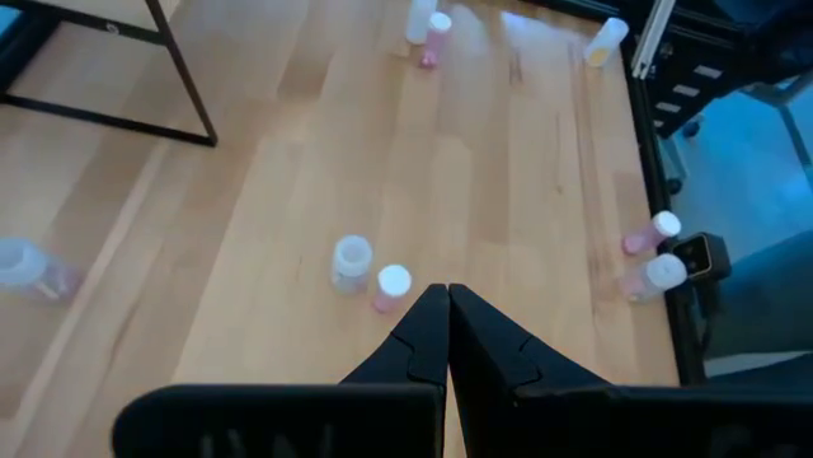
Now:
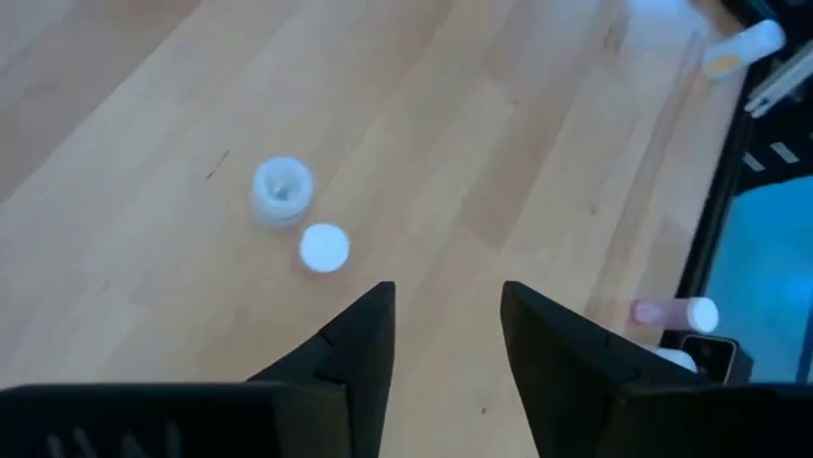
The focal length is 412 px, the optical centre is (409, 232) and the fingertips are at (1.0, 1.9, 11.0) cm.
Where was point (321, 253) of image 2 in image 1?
[395, 284]
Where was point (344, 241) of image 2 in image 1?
[405, 271]
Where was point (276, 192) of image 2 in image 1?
[351, 258]
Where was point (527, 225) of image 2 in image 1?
[518, 220]
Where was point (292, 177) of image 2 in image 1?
[357, 246]
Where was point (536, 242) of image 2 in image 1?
[530, 228]
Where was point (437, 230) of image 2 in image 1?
[459, 246]
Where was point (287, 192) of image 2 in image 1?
[358, 256]
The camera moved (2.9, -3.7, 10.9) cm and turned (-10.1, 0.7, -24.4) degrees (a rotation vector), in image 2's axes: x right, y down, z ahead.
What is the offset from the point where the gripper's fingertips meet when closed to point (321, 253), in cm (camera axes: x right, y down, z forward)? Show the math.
Same point in image 1: (395, 284)
Lens distortion: small
Without the rotation = (395, 284) rotated by (10.1, -0.7, 24.4) degrees = (385, 202)
Disparity in x = 385 - 321 = 64 px
Pixels from centre = 385 - 409 = -24 px
Depth = (focal length × move right - pixels from centre × move ahead) / disparity = (412 × 2.9 - (-24) × 10.9) / 64 = (1194.8 - (-261.6)) / 64 = 1456.4 / 64 = 22.8 cm
Right of the camera = (x - centre x) × depth / focal length = (321 - 409) × 22.8 / 412 = -4.9 cm
Down from the camera = (y - centre y) × depth / focal length = (253 - 232) × 22.8 / 412 = 1.2 cm
From the fingertips = (right, down, depth) - fingertips = (-4.9, 1.2, 22.8) - (1.0, 1.9, 11.0) = (-5.9, -0.7, 11.8) cm
If I closed now, would that point be between the fingertips? no
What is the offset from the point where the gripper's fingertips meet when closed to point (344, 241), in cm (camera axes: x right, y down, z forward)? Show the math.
Same point in image 1: (405, 271)
Lens distortion: small
Without the rotation = (405, 271) rotated by (10.1, -0.7, 24.4) degrees = (400, 194)
Disparity in x = 400 - 344 = 56 px
Pixels from centre = 400 - 409 = -9 px
Depth = (focal length × move right - pixels from centre × move ahead) / disparity = (412 × 2.9 - (-9) × 10.9) / 56 = (1194.8 - (-98.1)) / 56 = 1292.9 / 56 = 23.1 cm
Right of the camera = (x - centre x) × depth / focal length = (344 - 409) × 23.1 / 412 = -3.6 cm
Down from the camera = (y - centre y) × depth / focal length = (241 - 232) × 23.1 / 412 = 0.5 cm
From the fingertips = (right, down, depth) - fingertips = (-3.6, 0.5, 23.1) - (1.0, 1.9, 11.0) = (-4.6, -1.4, 12.1) cm
If I closed now, would that point be between the fingertips? no
